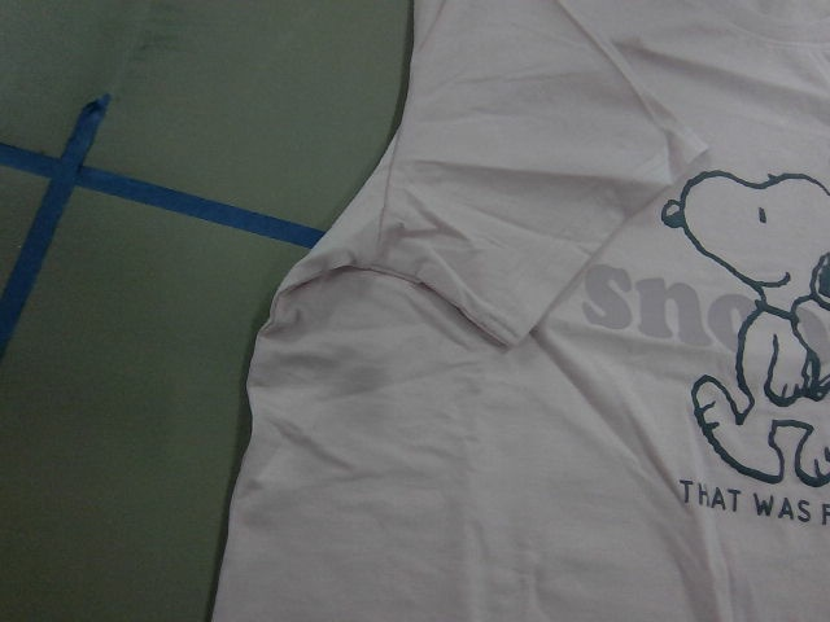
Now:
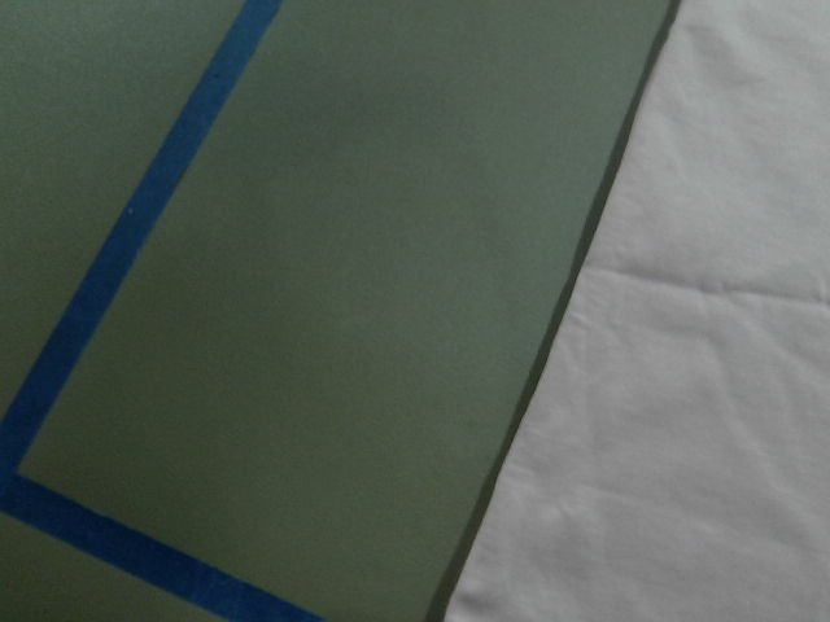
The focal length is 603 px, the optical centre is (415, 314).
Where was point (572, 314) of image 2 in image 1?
out of view
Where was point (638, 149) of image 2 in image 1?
out of view
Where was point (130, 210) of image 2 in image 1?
out of view
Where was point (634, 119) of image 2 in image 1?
out of view
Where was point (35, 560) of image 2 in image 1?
out of view
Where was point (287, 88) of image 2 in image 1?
out of view
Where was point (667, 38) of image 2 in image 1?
out of view
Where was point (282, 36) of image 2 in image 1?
out of view
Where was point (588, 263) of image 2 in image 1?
out of view
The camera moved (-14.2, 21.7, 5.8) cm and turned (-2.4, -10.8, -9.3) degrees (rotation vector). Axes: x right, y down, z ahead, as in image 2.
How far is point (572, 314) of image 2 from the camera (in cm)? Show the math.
In image 1: out of view, so can't triangulate
Depth ≈ 17.1 cm
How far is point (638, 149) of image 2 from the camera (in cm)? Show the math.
In image 1: out of view, so can't triangulate
Depth ≈ 18.1 cm
